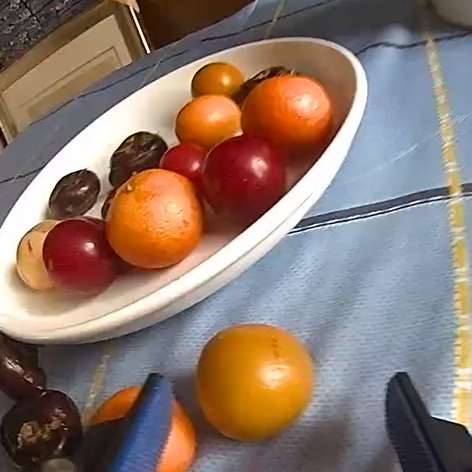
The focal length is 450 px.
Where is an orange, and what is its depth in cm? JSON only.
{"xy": [157, 216], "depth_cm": 18.6}
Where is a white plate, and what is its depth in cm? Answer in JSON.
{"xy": [157, 299], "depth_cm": 15.3}
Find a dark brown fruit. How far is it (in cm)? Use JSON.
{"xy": [75, 193], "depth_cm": 27.7}
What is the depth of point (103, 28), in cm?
102.7
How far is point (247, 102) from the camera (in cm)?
20.7
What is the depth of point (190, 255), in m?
0.208
